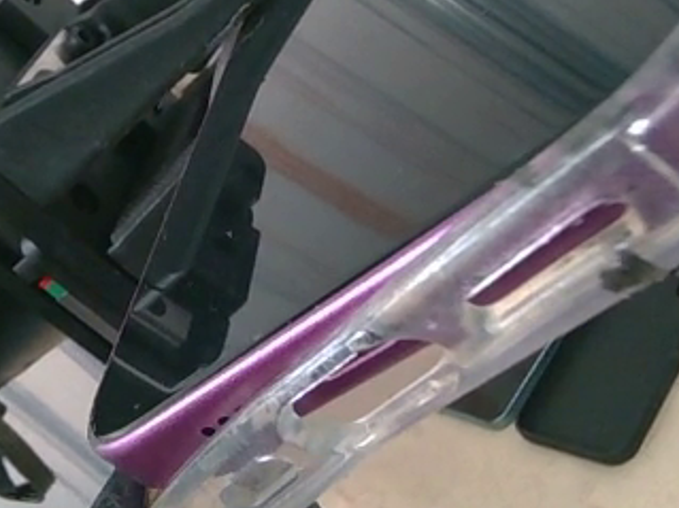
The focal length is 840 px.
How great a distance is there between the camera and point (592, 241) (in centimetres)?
7.0

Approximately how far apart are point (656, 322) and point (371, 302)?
0.456 meters

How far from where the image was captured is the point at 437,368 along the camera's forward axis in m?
0.076

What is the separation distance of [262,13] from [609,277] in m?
0.100

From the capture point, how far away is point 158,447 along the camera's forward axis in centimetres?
8.2

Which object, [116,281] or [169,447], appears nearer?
[169,447]

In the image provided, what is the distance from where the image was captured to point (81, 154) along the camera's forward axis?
0.516 ft

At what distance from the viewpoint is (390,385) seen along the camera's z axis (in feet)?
0.253

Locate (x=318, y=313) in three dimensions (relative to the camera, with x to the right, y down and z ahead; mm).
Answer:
(-2, 5, 76)

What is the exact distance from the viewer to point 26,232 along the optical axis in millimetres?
163

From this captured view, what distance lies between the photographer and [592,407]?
483mm

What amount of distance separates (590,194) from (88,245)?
11.9 cm

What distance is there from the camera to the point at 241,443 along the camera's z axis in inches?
3.16

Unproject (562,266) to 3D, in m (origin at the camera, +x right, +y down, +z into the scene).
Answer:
(0.018, 0.001, 0.071)

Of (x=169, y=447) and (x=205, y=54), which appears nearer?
(x=169, y=447)

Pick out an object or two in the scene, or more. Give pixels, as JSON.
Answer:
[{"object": "clear phone case", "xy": [548, 243]}]

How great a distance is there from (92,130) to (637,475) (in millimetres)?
368

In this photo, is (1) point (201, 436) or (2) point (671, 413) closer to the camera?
(1) point (201, 436)
